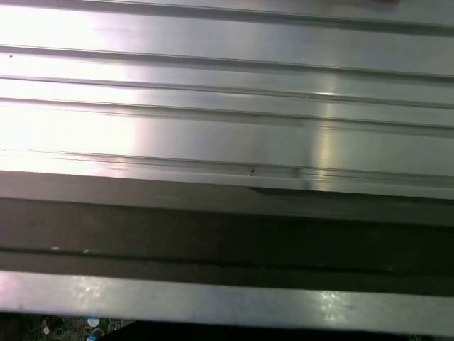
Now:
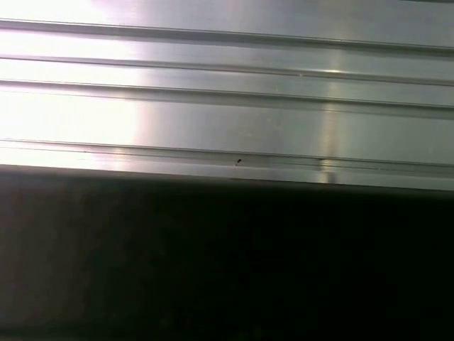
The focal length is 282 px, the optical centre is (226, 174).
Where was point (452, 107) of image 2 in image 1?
[437, 126]
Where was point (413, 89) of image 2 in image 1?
[403, 110]
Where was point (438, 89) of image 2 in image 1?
[425, 111]
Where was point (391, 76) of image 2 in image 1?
[385, 99]
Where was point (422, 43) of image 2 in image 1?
[411, 72]
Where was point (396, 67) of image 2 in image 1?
[389, 91]
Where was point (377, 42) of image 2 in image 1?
[373, 70]
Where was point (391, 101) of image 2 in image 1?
[385, 120]
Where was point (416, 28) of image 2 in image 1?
[406, 59]
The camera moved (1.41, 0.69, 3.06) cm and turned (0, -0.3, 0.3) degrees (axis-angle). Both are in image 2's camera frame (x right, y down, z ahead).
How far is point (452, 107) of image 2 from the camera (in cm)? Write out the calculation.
Match in image 1: (437, 126)
Lens distortion: small
With the camera's turn undone = (437, 126) rotated by (0, 0.3, -0.3) degrees = (439, 125)
Shift in y = 125 - 107 = 18 px
Pixels from centre = 125 - 174 = -49 px
Depth = (focal length * move down - pixels from centre * move ahead) / shift = (282 * 0.69 - (-49) * 3.06) / 18 = (194.58 - (-149.94)) / 18 = 344.52 / 18 = 19.1 cm
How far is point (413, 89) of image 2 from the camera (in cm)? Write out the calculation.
Match in image 1: (403, 110)
Lens distortion: small
With the camera's turn undone = (403, 110) rotated by (0, 0.3, -0.3) degrees = (405, 109)
Shift in y = 109 - 89 = 20 px
Pixels from centre = 109 - 174 = -65 px
Depth = (focal length * move down - pixels from centre * move ahead) / shift = (282 * 0.69 - (-65) * 3.06) / 20 = (194.58 - (-198.9)) / 20 = 393.48 / 20 = 19.7 cm
